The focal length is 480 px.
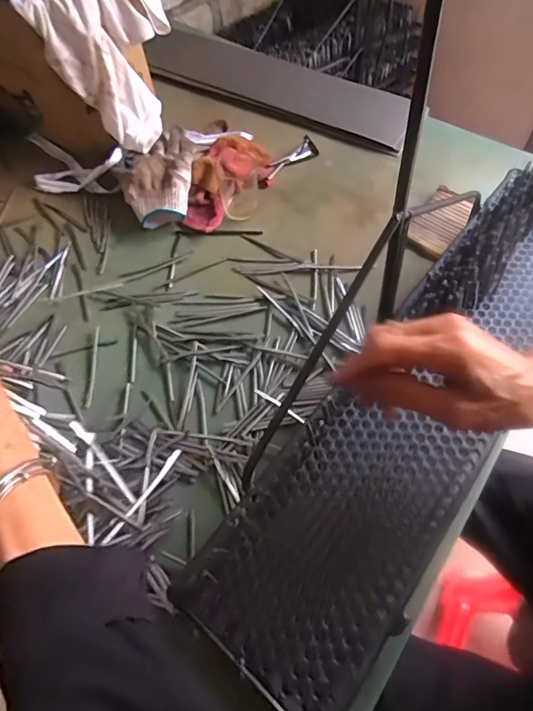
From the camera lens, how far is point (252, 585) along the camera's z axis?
1.244 ft

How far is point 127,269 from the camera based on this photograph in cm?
67.8

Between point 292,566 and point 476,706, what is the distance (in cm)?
27.2

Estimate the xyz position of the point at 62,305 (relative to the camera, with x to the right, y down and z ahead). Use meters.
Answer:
(-0.259, -0.068, 0.635)

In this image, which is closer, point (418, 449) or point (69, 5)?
point (418, 449)

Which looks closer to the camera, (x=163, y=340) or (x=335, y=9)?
(x=163, y=340)

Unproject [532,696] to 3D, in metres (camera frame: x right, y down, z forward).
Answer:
(0.259, 0.325, 0.489)

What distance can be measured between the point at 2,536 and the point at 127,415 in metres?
0.24

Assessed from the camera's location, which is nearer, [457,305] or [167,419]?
[457,305]

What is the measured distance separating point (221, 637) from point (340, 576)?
9.2 centimetres

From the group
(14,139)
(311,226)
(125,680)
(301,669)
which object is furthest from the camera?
(14,139)

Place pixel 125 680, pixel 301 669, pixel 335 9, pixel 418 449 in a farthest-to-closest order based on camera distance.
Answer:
pixel 335 9 > pixel 418 449 > pixel 301 669 > pixel 125 680

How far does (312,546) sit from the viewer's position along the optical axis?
39.0cm

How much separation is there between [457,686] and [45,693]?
1.376 ft

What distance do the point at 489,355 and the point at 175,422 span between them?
355mm

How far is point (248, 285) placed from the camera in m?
0.62

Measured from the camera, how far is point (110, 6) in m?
0.60

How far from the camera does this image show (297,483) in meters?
0.41

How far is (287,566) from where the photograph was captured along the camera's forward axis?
1.260 ft

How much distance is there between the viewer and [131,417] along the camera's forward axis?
21.64 inches

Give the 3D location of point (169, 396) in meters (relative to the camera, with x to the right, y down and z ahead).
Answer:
(-0.107, 0.042, 0.561)

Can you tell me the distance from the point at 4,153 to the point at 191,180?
33.8 centimetres

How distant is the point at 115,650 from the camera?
26.3cm
